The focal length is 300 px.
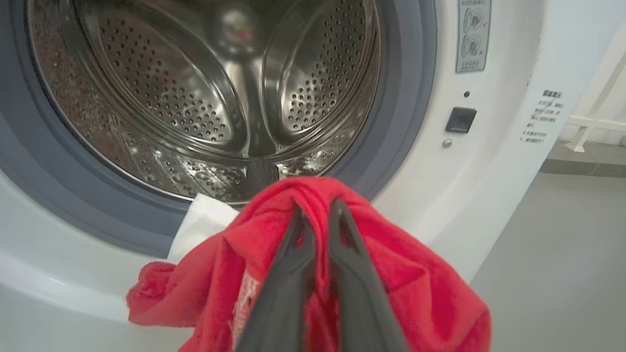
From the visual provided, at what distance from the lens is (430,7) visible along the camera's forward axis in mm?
215

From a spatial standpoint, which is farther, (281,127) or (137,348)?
(281,127)

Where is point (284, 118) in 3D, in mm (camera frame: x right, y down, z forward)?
(-58, -119, 633)

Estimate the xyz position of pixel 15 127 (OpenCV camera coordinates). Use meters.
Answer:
(-0.219, -0.036, 0.219)

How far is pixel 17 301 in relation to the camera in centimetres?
27.3

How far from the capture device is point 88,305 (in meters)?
0.296

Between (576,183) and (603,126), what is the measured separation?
390mm

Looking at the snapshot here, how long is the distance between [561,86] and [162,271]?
37.6 centimetres

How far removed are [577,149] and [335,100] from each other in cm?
154.9

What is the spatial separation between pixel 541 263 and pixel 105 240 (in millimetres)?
1060

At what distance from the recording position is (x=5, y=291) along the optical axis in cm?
26.4

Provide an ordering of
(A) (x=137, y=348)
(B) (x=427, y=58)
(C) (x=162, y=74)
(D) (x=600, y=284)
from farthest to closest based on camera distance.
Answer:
1. (D) (x=600, y=284)
2. (C) (x=162, y=74)
3. (A) (x=137, y=348)
4. (B) (x=427, y=58)

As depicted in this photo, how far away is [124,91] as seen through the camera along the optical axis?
57.0cm

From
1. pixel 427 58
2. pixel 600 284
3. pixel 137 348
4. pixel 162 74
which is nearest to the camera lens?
pixel 427 58

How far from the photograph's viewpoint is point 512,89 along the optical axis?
0.249 m

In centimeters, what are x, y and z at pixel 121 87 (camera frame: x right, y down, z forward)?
(-35.6, -16.5, 56.6)

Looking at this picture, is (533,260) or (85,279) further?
(533,260)

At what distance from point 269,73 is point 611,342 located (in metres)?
0.976

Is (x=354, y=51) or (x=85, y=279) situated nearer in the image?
(x=85, y=279)

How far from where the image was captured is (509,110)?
256 millimetres

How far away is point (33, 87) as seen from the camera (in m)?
0.245

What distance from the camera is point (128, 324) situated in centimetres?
31.3

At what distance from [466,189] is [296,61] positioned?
0.402 m
